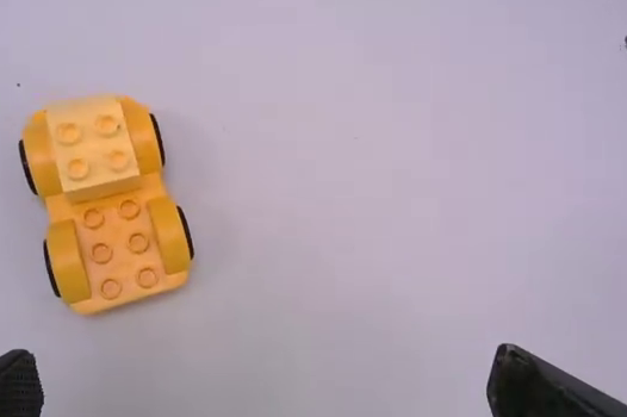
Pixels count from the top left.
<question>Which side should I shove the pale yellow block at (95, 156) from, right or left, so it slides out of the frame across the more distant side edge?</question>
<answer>left</answer>
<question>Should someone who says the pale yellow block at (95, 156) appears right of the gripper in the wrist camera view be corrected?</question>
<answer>yes</answer>
